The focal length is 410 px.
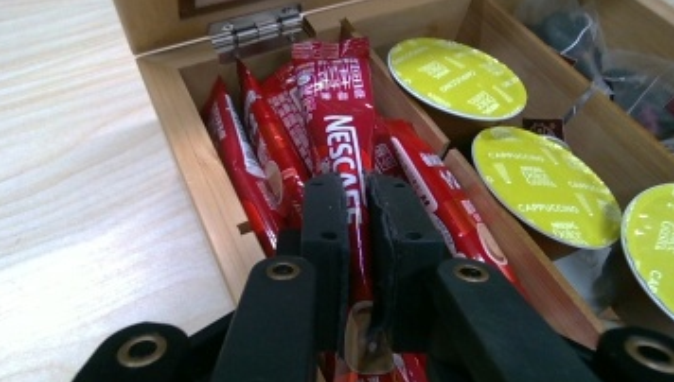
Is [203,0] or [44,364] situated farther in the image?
[44,364]

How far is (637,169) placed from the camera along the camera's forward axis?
0.497 feet

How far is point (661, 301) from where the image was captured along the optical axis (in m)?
0.11

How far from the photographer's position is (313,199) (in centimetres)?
8.7

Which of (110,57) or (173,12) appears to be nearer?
(173,12)

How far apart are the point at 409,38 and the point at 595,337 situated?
135mm

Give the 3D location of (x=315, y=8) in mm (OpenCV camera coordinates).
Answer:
(-9, -73, 162)

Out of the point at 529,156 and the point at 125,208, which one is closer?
the point at 529,156

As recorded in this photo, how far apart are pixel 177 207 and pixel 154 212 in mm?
11

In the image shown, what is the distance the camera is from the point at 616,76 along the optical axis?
0.19m

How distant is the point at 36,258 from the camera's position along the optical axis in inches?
6.85

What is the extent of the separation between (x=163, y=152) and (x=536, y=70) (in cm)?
18.0

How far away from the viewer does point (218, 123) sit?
0.473ft

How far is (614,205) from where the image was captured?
13.8 centimetres

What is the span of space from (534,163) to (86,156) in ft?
0.68

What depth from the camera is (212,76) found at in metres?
0.15

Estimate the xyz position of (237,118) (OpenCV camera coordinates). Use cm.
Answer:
(-3.6, -2.6, 14.6)

